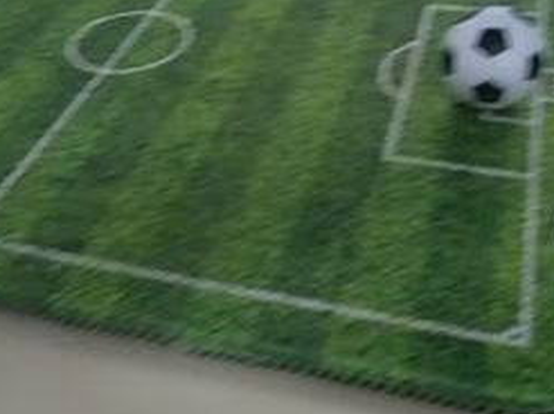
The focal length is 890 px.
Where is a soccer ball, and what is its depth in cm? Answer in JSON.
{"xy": [492, 50], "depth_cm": 20.0}
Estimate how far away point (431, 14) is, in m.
0.246
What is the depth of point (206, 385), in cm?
14.7
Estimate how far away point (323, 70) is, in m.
0.224
